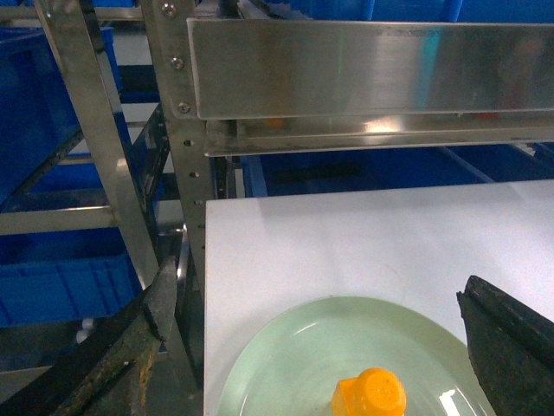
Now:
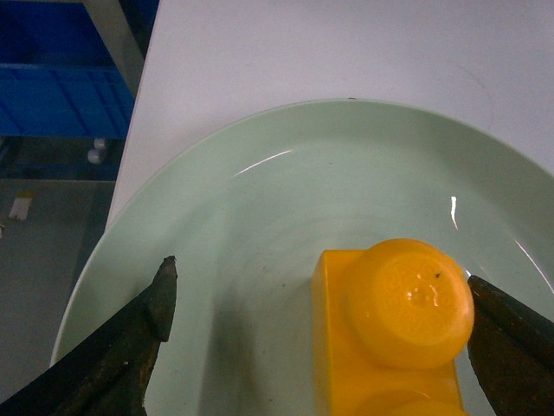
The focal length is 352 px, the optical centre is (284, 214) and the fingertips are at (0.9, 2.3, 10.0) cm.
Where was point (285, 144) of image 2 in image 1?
[301, 325]
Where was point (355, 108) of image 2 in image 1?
[334, 301]
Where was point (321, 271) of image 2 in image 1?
[339, 392]
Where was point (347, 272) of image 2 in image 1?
[352, 388]
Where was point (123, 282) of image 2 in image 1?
out of view
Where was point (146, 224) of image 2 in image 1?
[238, 385]
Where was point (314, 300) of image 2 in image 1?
[335, 412]
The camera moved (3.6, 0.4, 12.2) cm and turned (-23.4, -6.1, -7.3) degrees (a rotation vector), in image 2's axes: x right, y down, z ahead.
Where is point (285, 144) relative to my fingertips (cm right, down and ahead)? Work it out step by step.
Same point in image 1: (301, 325)
Lens distortion: small
Corrected for the turn = (301, 325) rotated by (23.4, 6.1, 7.3) degrees = (333, 182)
Parallax in x = 333 − 285 = 48 px
Pixels from centre = 333 − 284 = 49 px
Depth = (focal length × move right − pixels from centre × move ahead) / parallax = (352 × 3.6 − 49 × 12.2) / 48 = (1267.2 − 597.8) / 48 = 669.4 / 48 = 13.9 cm
Right of the camera = (x − centre x) × depth / focal length = (285 − 284) × 13.9 / 352 = 0.0 cm
Down from the camera = (y − centre y) × depth / focal length = (144 − 214) × 13.9 / 352 = -2.8 cm
From the fingertips = (right, down, depth) − fingertips = (0.0, -2.8, 13.9) − (0.9, 2.3, 10.0) = (-0.9, -5.1, 3.9) cm
Between the fingers? no
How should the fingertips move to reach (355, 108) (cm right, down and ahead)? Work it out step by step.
Same point in image 1: (334, 301)
Lens distortion: small
Corrected for the turn = (334, 301) rotated by (23.4, 6.1, 7.3) degrees = (370, 164)
Parallax in y = 164 − 108 = 56 px
Pixels from centre = 164 − 214 = -50 px
Depth = (focal length × move down − pixels from centre × move ahead) / parallax = (352 × 0.4 − (-50) × 12.2) / 56 = (140.8 − (-610)) / 56 = 750.8 / 56 = 13.4 cm
Right of the camera = (x − centre x) × depth / focal length = (355 − 284) × 13.4 / 352 = 2.7 cm
Down from the camera = (y − centre y) × depth / focal length = (108 − 214) × 13.4 / 352 = -4.0 cm
From the fingertips = (right, down, depth) − fingertips = (2.7, -4.0, 13.4) − (0.9, 2.3, 10.0) = (1.8, -6.3, 3.4) cm
Between the fingers? no
